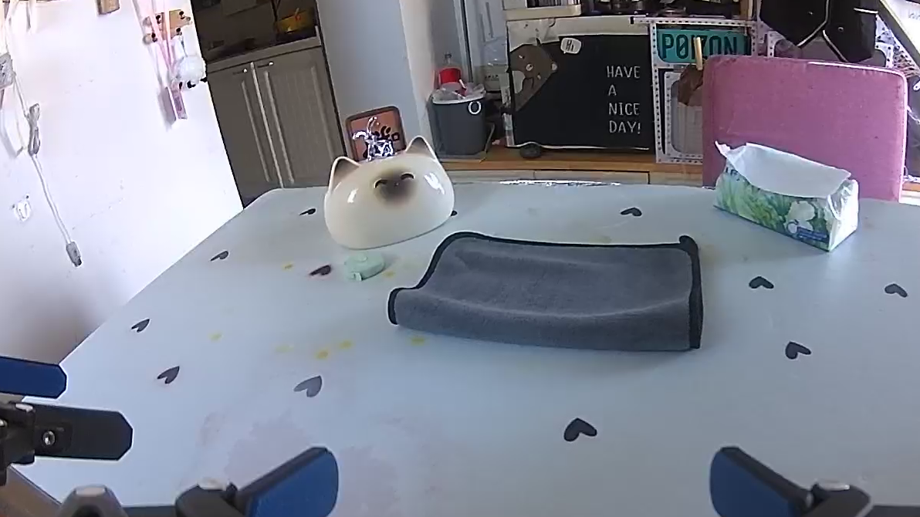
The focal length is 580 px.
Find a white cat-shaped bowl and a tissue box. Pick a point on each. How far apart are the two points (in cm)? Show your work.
White cat-shaped bowl: pixel (385, 201), depth ≈ 69.6 cm
Tissue box: pixel (796, 197), depth ≈ 60.3 cm
Difference across the image ≈ 48.7 cm
Depth difference = 69.6 - 60.3 = 9.3 cm
Straight-line distance = √(difference across the image² + depth difference²) = √(48.7² + 9.3²) = 49.6 cm
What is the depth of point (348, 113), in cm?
244.6
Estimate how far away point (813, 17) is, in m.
1.663
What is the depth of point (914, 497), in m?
0.322
